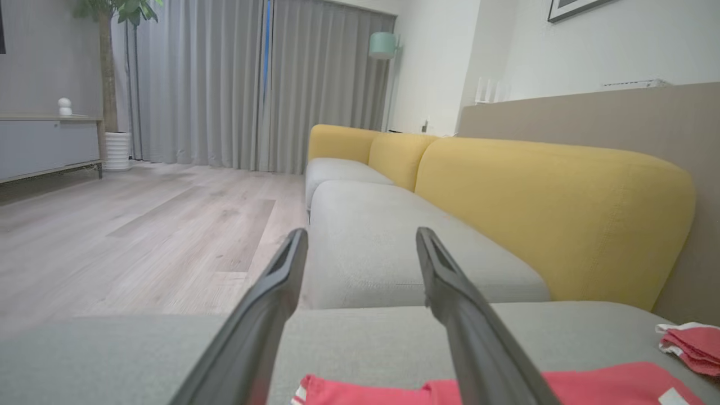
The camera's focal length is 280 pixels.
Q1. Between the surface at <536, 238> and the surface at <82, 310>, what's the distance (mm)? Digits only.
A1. 1378

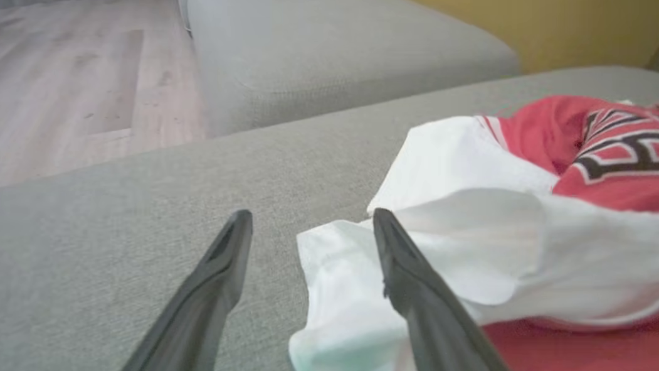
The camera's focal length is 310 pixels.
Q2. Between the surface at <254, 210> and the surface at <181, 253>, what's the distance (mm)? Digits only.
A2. 49

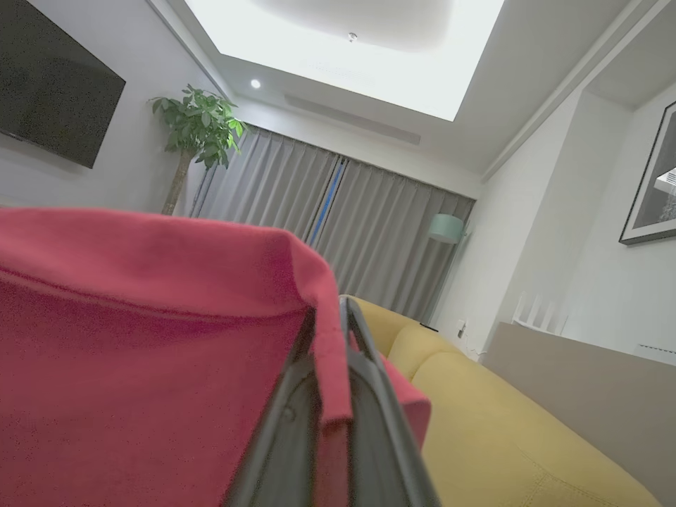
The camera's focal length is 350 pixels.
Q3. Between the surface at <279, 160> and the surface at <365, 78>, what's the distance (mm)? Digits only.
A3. 1335

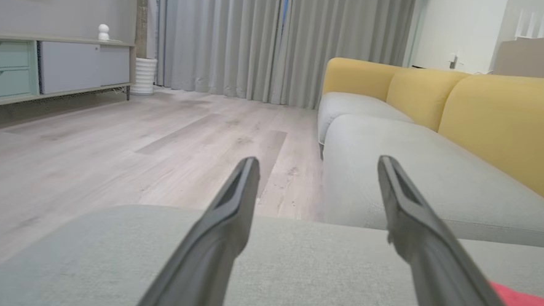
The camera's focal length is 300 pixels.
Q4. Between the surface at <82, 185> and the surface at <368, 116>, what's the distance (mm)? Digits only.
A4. 1330

